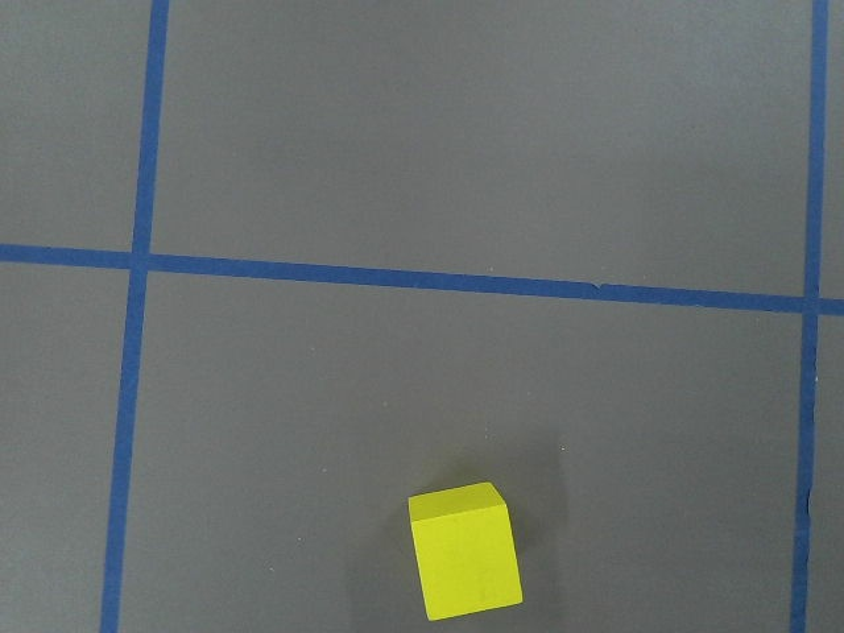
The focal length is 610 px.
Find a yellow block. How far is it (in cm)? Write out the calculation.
Location: (458, 524)
Edges: (416, 559), (512, 541)
Span in pixels = √((512 − 416)² + (559 − 541)²) = 98 px
True span ≈ 4.9 cm
Depth = focal length × true span / span in pixels = 610 × 4.9 / 98 = 30.5 cm
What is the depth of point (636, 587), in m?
0.361
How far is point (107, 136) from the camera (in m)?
0.352
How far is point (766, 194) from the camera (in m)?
0.372
